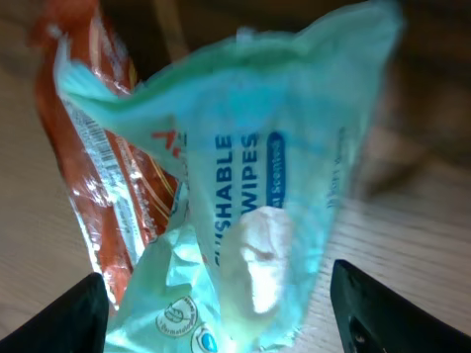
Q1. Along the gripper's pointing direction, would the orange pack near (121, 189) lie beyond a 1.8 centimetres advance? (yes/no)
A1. yes

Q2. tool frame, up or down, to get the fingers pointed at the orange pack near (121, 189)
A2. up

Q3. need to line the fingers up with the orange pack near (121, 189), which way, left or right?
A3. left

